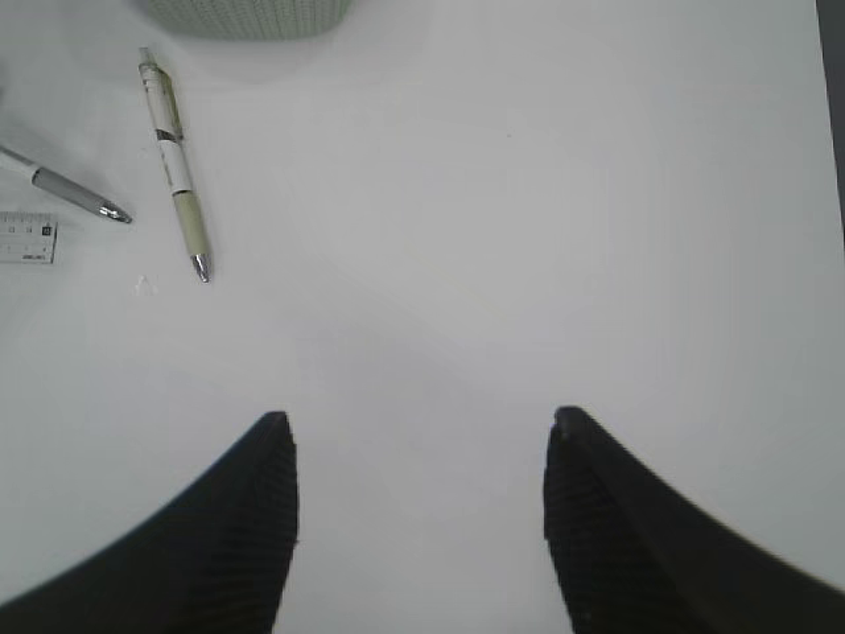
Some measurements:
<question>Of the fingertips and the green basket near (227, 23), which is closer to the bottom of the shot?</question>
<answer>The fingertips are closer to the bottom edge than the green basket near (227, 23).</answer>
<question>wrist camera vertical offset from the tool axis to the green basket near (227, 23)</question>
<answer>Moving 5.8 centimeters up aligns it.</answer>
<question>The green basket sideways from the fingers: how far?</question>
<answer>10.6 centimeters to the left, roughly.</answer>
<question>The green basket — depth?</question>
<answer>38.1 centimeters.</answer>
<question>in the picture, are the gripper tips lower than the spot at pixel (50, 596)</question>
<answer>No.</answer>
